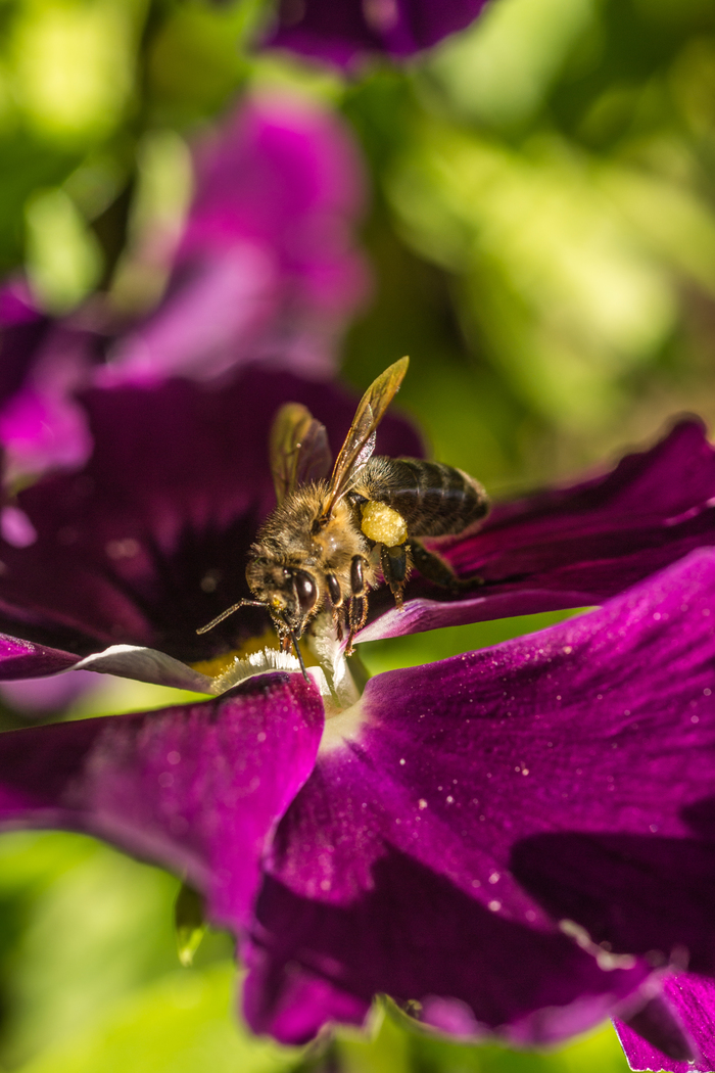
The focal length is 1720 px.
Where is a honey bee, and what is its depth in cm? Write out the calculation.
Pixel: (349, 520)
Endpoints: (203, 632), (408, 360)
Span in the image = √((408 − 203)² + (632 − 360)²) = 341 px
Actual span ≈ 1.5 cm
Distance from the camera = focal length × actual span ÷ span in the image = 1720 × 1.5 ÷ 341 = 7.6 cm
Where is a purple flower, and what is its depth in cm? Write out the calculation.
Pixel: (260, 250)
Endpoints: (198, 377), (325, 110)
Span in the image = √((325 − 198)² + (377 − 110)²) = 296 px
Actual span ≈ 2.4 cm
Distance from the camera = focal length × actual span ÷ span in the image = 1720 × 2.4 ÷ 296 = 13.9 cm
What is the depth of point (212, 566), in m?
0.08
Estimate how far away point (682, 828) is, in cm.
6.2
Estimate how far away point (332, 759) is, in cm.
6.8
